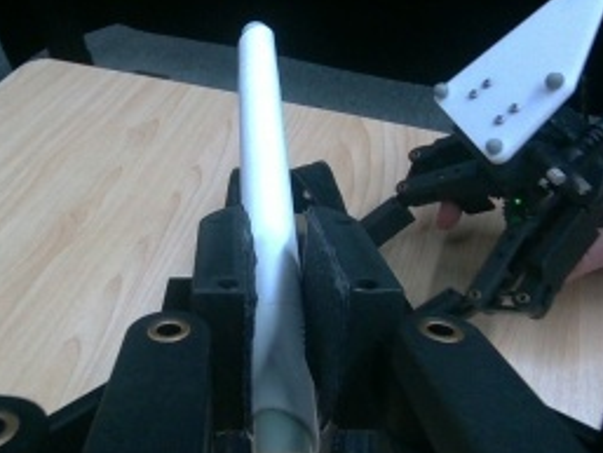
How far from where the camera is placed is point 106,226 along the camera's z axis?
0.351 m

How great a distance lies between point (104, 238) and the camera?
34.4 cm

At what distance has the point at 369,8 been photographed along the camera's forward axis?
1.188 meters

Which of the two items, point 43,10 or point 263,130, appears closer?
point 263,130

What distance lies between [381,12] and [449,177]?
99.5cm

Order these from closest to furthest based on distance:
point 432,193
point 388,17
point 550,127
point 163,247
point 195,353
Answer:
1. point 195,353
2. point 550,127
3. point 432,193
4. point 163,247
5. point 388,17

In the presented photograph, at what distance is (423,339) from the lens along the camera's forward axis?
74 mm

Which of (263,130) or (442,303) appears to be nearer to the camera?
(263,130)

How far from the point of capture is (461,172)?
0.299 metres

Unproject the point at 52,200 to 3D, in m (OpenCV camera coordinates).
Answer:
(-0.190, -0.020, 0.368)

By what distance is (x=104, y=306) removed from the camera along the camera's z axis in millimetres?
306

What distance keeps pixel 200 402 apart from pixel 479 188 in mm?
266

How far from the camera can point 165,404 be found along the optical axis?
0.057 meters

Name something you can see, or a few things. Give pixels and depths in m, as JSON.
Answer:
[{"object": "white pen", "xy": [266, 224], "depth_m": 0.123}]

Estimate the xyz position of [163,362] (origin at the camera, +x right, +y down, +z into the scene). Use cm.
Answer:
(-1.8, 1.8, 6.4)

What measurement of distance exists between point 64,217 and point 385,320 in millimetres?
336

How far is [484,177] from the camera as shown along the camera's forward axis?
0.957 feet

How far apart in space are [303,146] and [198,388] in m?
0.368
